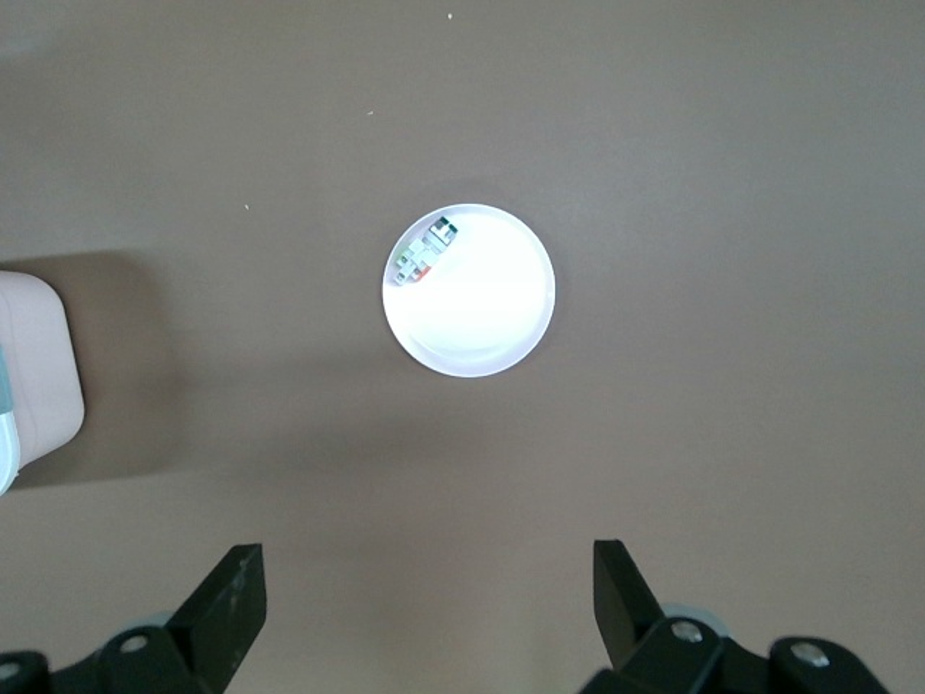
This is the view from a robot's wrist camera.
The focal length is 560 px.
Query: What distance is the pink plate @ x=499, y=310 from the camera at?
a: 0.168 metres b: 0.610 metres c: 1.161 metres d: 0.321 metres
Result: b: 0.610 metres
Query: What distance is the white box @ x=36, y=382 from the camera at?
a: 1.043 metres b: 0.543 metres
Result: b: 0.543 metres
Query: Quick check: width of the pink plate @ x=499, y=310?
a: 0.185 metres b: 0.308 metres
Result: a: 0.185 metres
